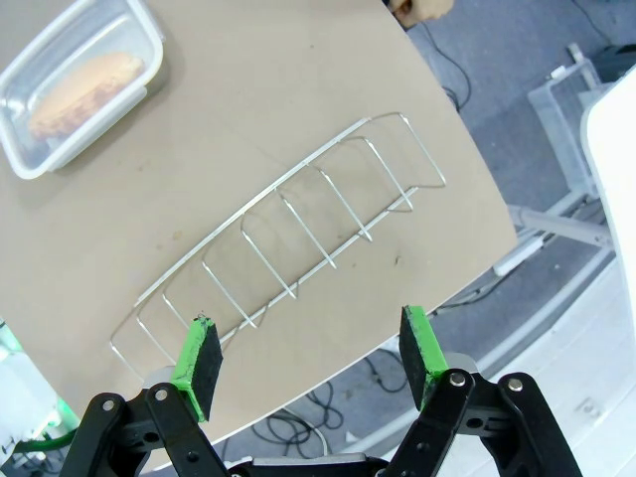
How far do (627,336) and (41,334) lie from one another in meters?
1.53

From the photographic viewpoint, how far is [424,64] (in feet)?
1.12

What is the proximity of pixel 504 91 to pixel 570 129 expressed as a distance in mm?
337

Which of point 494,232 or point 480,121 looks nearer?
point 494,232

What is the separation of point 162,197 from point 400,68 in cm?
27.9

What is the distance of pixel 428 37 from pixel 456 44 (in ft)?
0.36

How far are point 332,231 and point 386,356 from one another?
0.90 m

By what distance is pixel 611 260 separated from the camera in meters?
1.20

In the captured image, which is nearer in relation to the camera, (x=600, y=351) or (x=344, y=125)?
(x=344, y=125)

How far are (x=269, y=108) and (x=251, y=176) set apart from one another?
0.229 feet

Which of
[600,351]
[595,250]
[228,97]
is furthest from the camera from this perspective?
[595,250]

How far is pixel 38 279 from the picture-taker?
33.5 centimetres

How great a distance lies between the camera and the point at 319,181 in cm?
34.4

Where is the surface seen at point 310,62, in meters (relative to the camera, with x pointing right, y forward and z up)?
(-0.012, 0.334, 0.184)

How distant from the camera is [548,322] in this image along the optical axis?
3.914 ft

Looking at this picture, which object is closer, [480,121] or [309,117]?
[309,117]

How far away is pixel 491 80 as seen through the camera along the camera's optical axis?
111.3 centimetres

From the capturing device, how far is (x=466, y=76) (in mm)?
1105

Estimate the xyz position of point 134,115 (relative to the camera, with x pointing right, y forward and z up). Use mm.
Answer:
(-197, 327, 134)

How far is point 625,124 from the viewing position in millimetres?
354

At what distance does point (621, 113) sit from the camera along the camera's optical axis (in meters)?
0.35

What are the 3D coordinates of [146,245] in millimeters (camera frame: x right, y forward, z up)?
(-181, 341, -2)

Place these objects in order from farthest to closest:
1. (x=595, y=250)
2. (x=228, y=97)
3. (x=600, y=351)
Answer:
(x=595, y=250)
(x=600, y=351)
(x=228, y=97)
